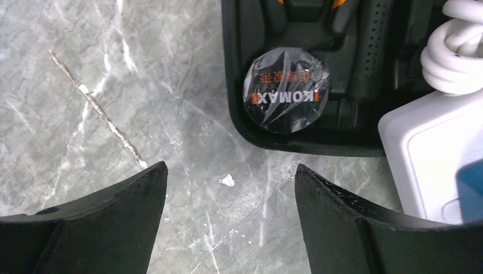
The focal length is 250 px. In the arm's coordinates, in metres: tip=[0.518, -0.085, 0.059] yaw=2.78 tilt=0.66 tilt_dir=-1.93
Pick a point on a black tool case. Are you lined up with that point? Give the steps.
Black tool case: at (342, 131)
Going straight down, the gripper lands at: (233, 148)
Error right in the image ≈ 0.076 m
Error up in the image ≈ 0.018 m
Image right, in the arm's axes = (cos(yaw), sin(yaw)) = (cos(2.78), sin(2.78)) = (-0.935, 0.354)
Image up, in the arm's axes = (-sin(yaw), cos(yaw)) = (-0.354, -0.935)
Move = error right × image right + error up × image up = 0.076 × (-0.935, 0.354) + 0.018 × (-0.354, -0.935) = (-0.077, 0.010) m
Target = tip + move = (0.518, -0.085) + (-0.077, 0.010) = (0.441, -0.075) m
Distance to move = √((-0.077)² + 0.010²) = 0.078 m
Lined up (within 0.02 m)? 0.078 ≥ 0.02, so no
